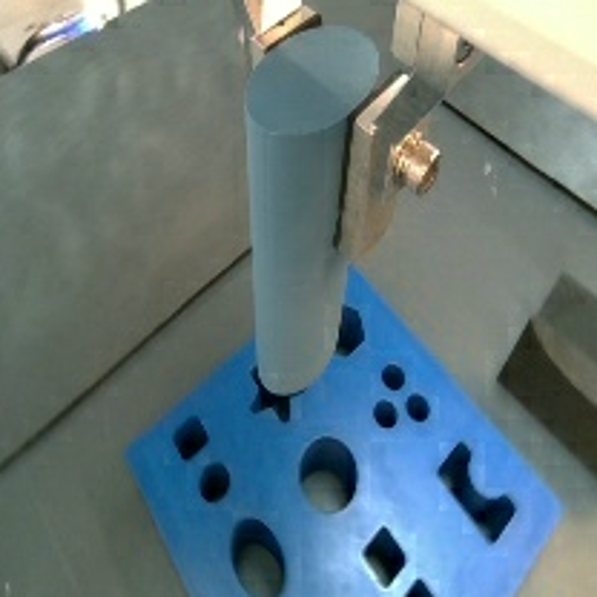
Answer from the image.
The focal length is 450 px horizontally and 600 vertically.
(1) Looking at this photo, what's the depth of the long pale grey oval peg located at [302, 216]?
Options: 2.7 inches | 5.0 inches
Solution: 5.0 inches
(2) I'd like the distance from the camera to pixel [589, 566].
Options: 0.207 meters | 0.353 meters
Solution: 0.353 meters
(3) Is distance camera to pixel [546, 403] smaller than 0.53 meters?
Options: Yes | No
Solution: Yes
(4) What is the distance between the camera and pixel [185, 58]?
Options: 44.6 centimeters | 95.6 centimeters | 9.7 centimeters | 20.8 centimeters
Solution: 44.6 centimeters
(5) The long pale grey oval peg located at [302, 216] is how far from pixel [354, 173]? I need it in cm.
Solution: 1.7 centimeters
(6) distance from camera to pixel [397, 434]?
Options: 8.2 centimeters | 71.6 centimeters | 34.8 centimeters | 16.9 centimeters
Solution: 34.8 centimeters
